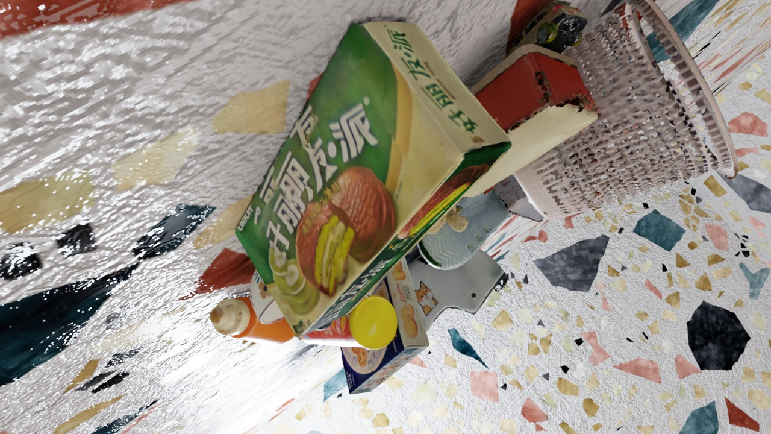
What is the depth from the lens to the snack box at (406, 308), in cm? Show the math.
Opposite edges: (404, 259), (351, 393)
Physical size parallel to the image plane ≈ 22.3 cm
Apparent size = √((404 - 351)² + (393 - 259)²) = 144 px
Focal length ≈ 550 px
Depth = focal length · physical size / apparent size = 550 · 22.3 / 144 = 85.2 cm
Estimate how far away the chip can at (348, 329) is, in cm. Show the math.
Opposite edges: (308, 343), (383, 297)
Physical size parallel to the image plane ≈ 13.1 cm
Apparent size = √((383 - 308)² + (343 - 297)²) = 88 px
Depth = focal length · physical size / apparent size = 550 · 13.1 / 88 = 81.9 cm
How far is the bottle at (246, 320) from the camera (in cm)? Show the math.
Opposite edges: (209, 315), (293, 334)
Physical size parallel to the image plane ≈ 10.3 cm
Apparent size = √((293 - 209)² + (334 - 315)²) = 86 px
Depth = focal length · physical size / apparent size = 550 · 10.3 / 86 = 65.9 cm
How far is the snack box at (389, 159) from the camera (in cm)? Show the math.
Opposite edges: (451, 67), (255, 268)
Physical size parallel to the image plane ≈ 21.1 cm
Apparent size = √((451 - 255)² + (268 - 67)²) = 281 px
Depth = focal length · physical size / apparent size = 550 · 21.1 / 281 = 41.3 cm
